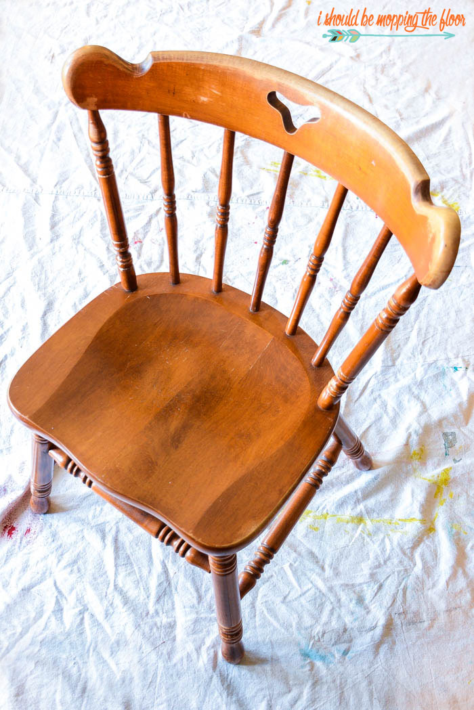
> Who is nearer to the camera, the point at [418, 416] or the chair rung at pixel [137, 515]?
chair rung at pixel [137, 515]
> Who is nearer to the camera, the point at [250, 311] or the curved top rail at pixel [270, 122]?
curved top rail at pixel [270, 122]
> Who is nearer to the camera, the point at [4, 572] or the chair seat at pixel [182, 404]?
chair seat at pixel [182, 404]
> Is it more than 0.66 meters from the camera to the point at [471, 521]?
Yes
